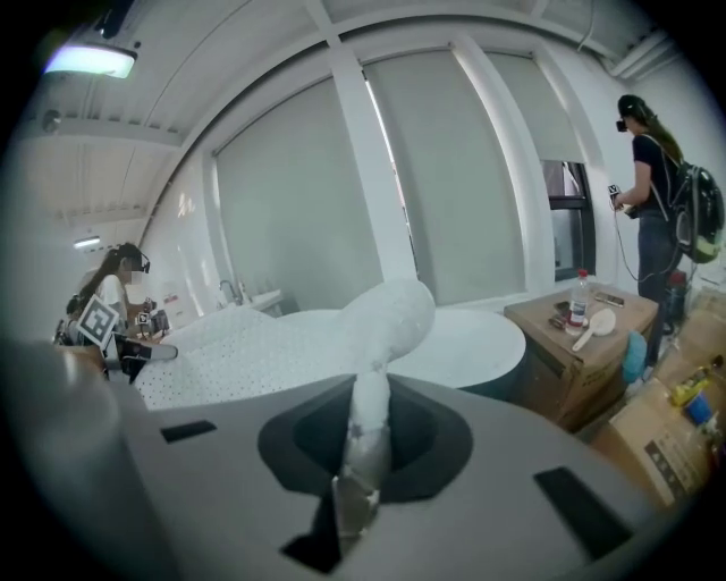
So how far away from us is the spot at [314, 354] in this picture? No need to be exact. 13 centimeters
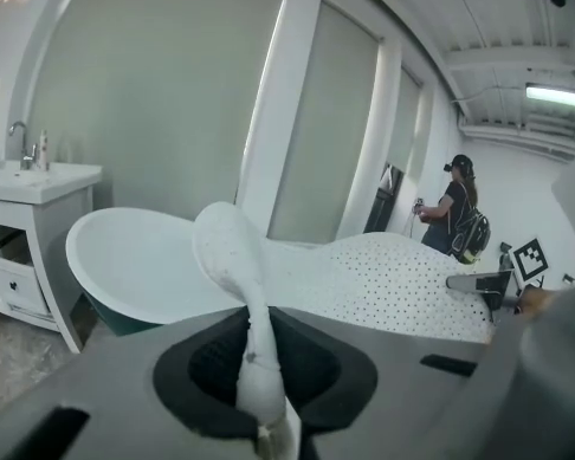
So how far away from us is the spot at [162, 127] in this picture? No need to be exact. 78 centimeters
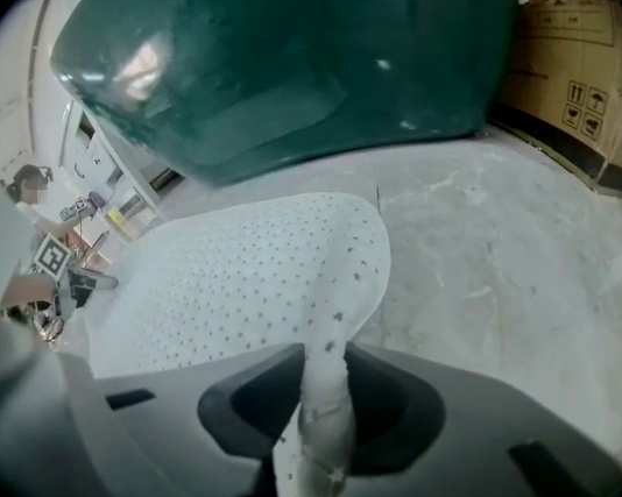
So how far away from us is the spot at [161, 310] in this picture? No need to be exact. 18 centimeters
